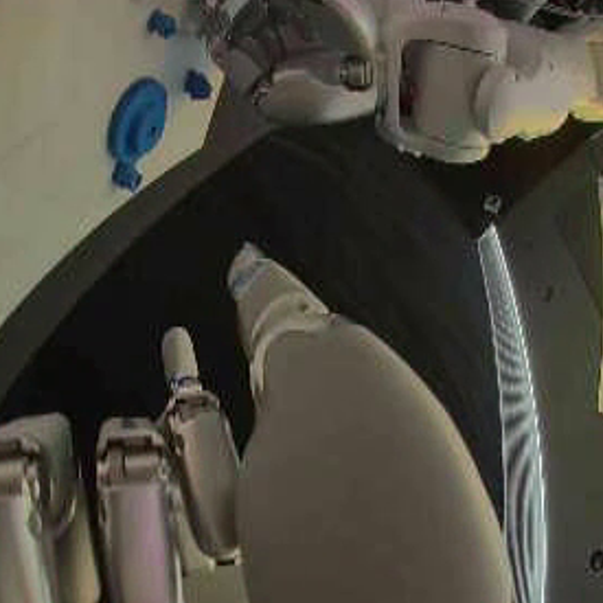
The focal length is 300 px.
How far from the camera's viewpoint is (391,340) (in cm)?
113.1

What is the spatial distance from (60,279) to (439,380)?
1.323 metres

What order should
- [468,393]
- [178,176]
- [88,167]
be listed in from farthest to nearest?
[468,393]
[178,176]
[88,167]

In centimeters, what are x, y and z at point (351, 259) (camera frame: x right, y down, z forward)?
(20.3, -13.8, 120.8)

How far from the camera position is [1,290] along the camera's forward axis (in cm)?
14.1

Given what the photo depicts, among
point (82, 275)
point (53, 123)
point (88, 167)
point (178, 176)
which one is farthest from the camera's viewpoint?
point (178, 176)

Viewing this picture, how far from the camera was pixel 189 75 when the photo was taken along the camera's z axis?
0.247 m

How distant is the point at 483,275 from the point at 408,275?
1202 millimetres

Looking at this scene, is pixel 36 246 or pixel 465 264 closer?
pixel 36 246

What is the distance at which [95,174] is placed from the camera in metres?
0.198

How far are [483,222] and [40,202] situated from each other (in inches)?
120.50

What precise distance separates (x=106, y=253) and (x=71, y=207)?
0.360 ft

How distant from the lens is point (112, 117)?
0.183 m

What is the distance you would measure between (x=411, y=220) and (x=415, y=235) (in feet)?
0.348

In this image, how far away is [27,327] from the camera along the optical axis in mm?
194

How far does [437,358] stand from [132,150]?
1.327 m

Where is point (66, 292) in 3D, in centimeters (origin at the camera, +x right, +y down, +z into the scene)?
(-23.3, -2.0, 24.1)

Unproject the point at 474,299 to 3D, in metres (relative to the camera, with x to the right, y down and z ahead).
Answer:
(1.149, -0.060, 1.824)

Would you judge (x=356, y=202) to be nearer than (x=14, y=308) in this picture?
No

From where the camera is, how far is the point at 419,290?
1.420 metres

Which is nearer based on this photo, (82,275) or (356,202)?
(82,275)

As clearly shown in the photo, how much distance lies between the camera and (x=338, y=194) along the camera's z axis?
1.382m

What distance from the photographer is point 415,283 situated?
1.424m
